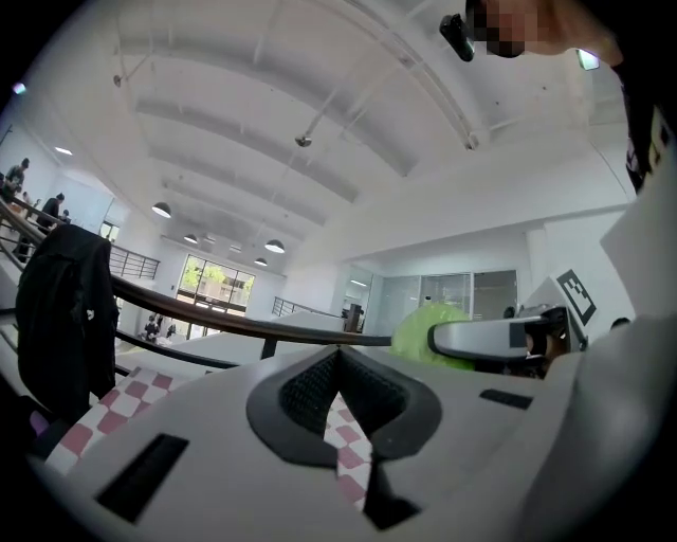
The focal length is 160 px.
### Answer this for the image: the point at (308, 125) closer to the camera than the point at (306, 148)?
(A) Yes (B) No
A

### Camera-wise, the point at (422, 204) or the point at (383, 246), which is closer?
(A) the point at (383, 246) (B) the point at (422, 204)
B

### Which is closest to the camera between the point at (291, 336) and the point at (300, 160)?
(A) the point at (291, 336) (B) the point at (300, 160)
A

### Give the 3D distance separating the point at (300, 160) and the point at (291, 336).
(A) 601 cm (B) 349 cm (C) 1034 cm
B

